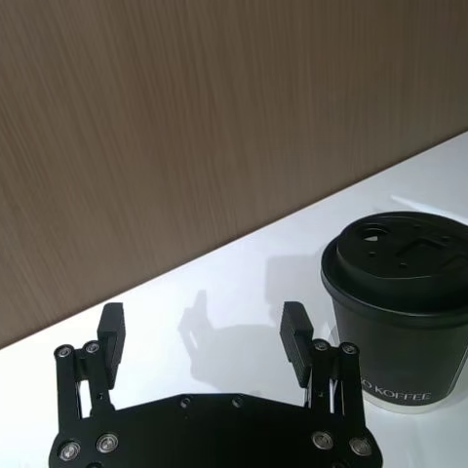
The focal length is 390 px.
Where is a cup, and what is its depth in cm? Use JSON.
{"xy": [411, 280], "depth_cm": 18.1}
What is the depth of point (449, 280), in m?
0.178
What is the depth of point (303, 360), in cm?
15.5
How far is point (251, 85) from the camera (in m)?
0.384
